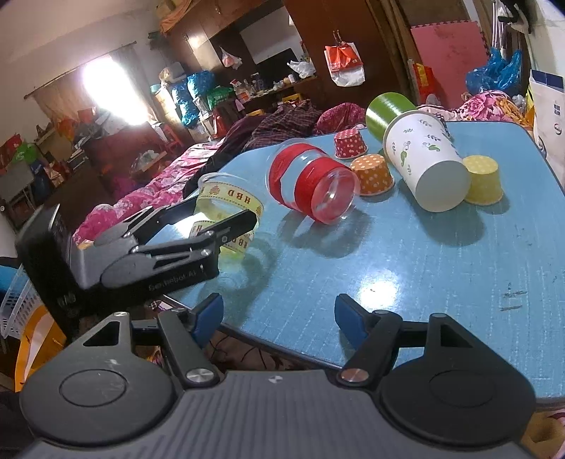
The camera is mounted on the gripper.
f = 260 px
Prompt: I want to know how far the spot at pixel (272, 71) is from the camera. Measure in m.
Response: 2.7

Prompt: Report the depth value at the spot at pixel (246, 167). Measure in m.
Response: 0.5

Prompt: Which has the larger distance to the camera, the spot at pixel (281, 81) or the spot at pixel (161, 70)?
Response: spot at pixel (161, 70)

Prompt: From where this photo was taken, how far away is the spot at pixel (218, 198)? Measure in m.
Response: 0.2

Prompt: Judge whether the spot at pixel (186, 50) lies more than 1m away from the camera.
Response: yes

Prompt: Quick one: depth of the spot at pixel (165, 179)? Measure in m.
Response: 1.8

